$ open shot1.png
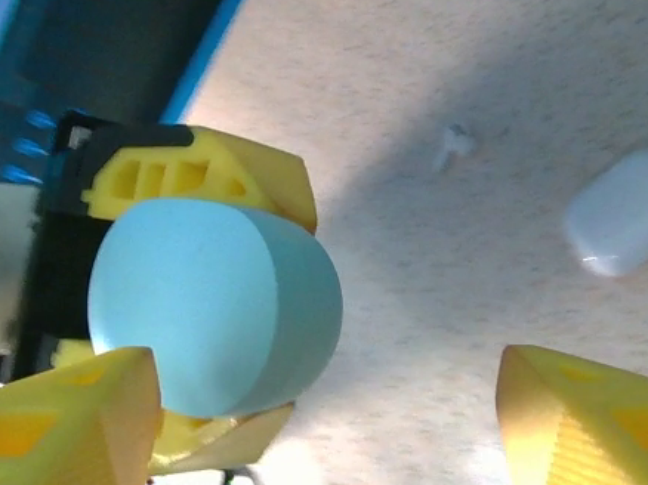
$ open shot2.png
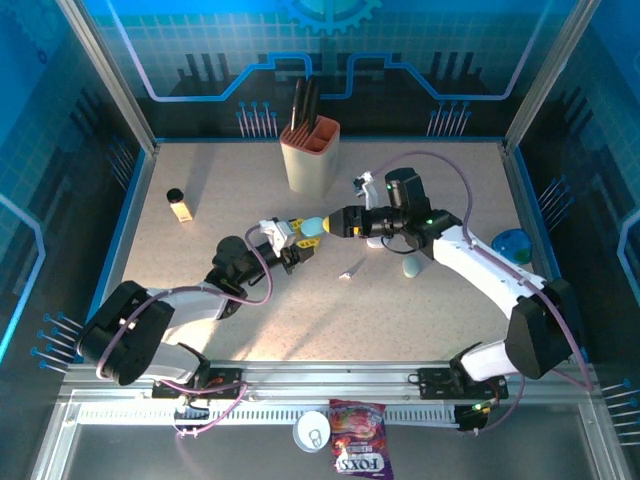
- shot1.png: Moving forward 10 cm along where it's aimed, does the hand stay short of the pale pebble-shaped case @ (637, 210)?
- yep
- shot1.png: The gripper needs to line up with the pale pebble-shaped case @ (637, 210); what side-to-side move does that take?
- 14.0 cm right
